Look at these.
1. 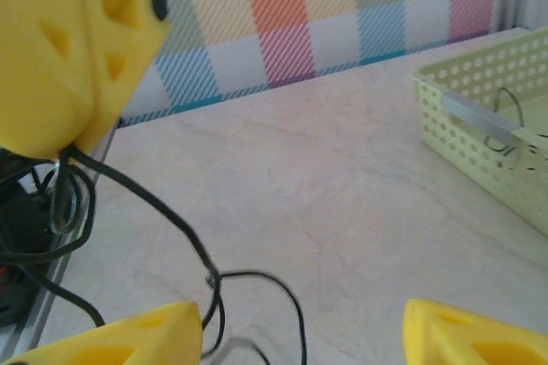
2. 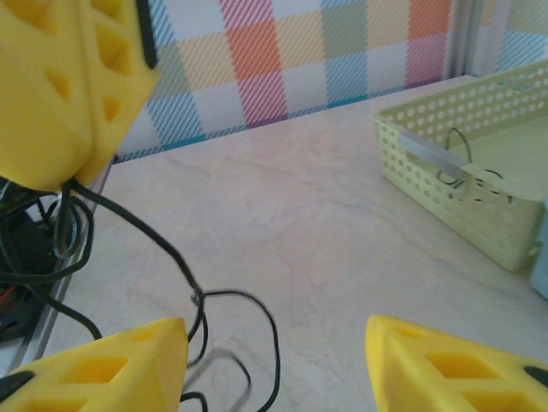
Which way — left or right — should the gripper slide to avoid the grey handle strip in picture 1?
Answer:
left
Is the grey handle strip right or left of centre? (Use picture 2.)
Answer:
right
